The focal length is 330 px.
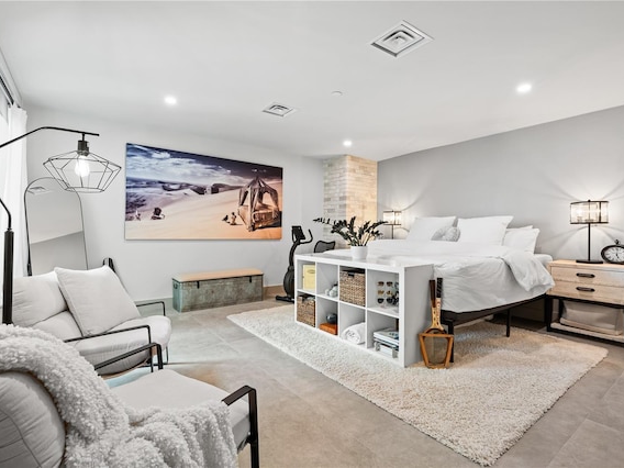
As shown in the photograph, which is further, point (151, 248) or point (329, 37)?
point (151, 248)

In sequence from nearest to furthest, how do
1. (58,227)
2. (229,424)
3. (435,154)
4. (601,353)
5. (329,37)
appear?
(229,424) → (329,37) → (601,353) → (58,227) → (435,154)

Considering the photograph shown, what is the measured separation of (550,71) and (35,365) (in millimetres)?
3818

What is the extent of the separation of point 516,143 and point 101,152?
5.46 meters

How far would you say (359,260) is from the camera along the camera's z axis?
3.14m

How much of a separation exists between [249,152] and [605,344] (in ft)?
16.9

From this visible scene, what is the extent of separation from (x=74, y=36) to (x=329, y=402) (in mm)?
3154

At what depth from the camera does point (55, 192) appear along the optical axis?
12.5 feet

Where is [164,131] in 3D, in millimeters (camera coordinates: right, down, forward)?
(-2088, -1454, 4618)

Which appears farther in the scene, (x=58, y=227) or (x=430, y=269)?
(x=58, y=227)

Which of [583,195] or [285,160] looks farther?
[285,160]

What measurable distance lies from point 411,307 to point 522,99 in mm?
2561

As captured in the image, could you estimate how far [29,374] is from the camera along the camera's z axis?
2.38 ft

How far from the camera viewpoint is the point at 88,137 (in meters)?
4.05

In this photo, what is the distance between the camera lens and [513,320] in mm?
4134

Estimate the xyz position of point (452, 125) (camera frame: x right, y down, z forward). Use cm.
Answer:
(183, -141, 425)

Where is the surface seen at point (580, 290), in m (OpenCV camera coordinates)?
(2.82, 0.59, 3.41)

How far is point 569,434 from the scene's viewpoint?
1793 millimetres

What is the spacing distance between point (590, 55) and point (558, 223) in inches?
82.7

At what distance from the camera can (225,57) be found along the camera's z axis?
2.64 metres

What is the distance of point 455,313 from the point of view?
2737 mm

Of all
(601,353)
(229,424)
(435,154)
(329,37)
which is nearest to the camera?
(229,424)

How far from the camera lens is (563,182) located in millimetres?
3982
